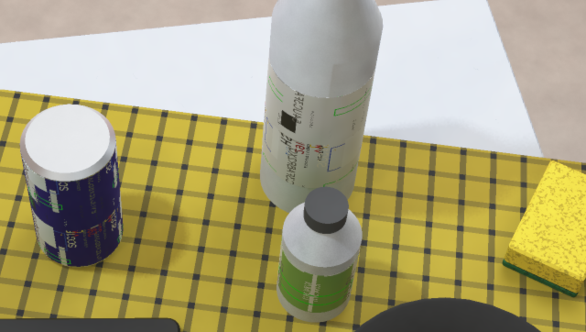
Tell me the distance between the sponge at (562, 228) and the can at (73, 183). Use mm.
371 mm.
what is distance of the bottle at (319, 256) to the camera
Use mm.
879 mm.
Not the pixel distance, the real one: how far is the spot at pixel (303, 67) from the bottle at (319, 256)? Use mm.
130 mm.
